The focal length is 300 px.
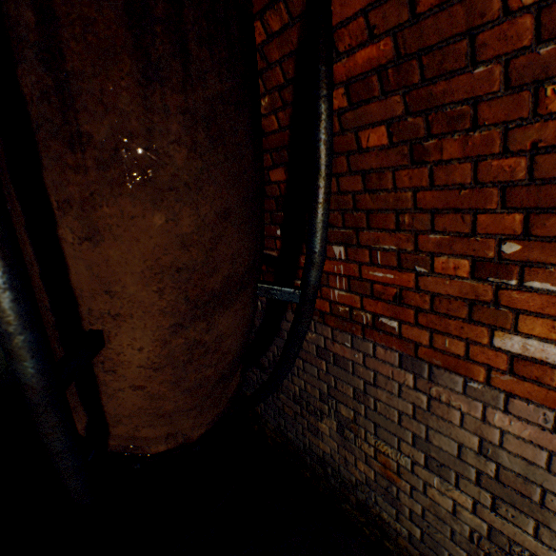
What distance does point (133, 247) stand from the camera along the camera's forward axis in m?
0.96

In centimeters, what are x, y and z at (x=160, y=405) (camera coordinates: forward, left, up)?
(138, 53, -58)

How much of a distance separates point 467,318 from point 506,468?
69 centimetres

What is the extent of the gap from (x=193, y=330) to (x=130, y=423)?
689 millimetres

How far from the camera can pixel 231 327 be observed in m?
1.36

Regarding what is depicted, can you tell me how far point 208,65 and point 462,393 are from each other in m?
1.65

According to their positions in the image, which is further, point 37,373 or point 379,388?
point 379,388

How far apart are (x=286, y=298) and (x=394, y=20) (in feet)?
3.74

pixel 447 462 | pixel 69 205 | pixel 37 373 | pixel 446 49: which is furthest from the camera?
pixel 447 462

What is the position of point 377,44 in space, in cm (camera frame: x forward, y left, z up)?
(108, -36, 83)

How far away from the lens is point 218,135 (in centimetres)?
100

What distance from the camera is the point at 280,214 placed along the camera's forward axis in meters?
2.01

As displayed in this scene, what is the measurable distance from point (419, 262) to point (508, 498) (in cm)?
111

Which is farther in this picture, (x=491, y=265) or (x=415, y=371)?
(x=415, y=371)

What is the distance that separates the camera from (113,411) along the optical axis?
1.38 metres

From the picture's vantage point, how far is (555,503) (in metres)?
1.22

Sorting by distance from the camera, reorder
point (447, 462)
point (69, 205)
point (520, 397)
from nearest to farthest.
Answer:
point (69, 205)
point (520, 397)
point (447, 462)

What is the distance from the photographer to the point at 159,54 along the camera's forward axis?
84 cm

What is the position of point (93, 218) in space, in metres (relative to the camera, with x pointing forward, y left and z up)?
(0.92, 0.56, 0.18)

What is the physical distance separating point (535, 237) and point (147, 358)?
1.45 metres

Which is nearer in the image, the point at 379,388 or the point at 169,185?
the point at 169,185

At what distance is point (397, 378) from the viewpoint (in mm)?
1664

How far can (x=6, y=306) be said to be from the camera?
0.71m
